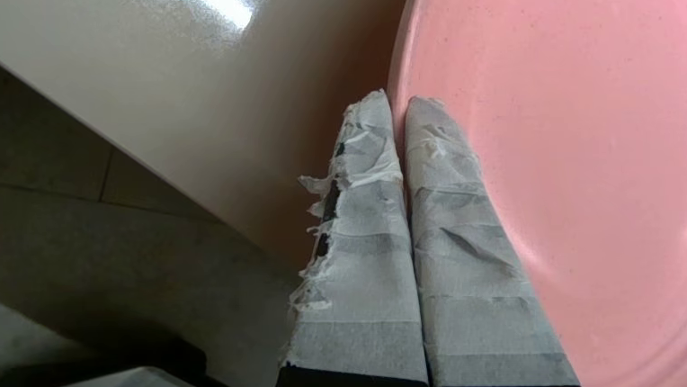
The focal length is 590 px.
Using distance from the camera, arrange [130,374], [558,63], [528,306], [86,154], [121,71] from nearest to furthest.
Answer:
[528,306], [121,71], [558,63], [130,374], [86,154]

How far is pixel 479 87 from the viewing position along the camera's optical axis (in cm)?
15.9

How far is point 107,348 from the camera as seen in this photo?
3.385 feet

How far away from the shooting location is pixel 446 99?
15.2cm

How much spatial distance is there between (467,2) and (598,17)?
1.92 inches

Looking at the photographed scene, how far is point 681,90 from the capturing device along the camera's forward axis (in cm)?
18.8

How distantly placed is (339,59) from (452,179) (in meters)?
0.082

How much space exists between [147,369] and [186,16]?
0.757 m

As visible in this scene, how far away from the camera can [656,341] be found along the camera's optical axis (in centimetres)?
18.9

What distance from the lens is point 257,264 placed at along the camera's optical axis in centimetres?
112.1

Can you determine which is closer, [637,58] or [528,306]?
[528,306]

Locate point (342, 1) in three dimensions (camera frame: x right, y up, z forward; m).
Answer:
(0.000, 0.057, 0.171)

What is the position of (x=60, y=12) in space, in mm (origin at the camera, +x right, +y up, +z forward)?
(-69, 44, 139)

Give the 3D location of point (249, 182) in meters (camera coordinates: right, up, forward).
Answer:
(-0.027, 0.003, 0.169)

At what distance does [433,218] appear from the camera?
9.6 cm

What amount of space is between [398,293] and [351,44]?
0.358ft

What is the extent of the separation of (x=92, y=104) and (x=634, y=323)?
0.174 meters

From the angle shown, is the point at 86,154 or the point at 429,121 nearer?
the point at 429,121

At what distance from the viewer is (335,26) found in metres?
0.171

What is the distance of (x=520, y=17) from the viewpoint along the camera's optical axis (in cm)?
16.1

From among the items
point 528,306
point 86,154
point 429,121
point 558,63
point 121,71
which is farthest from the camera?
point 86,154

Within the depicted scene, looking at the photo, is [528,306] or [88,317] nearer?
[528,306]

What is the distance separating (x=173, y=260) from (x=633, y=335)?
95.9 cm
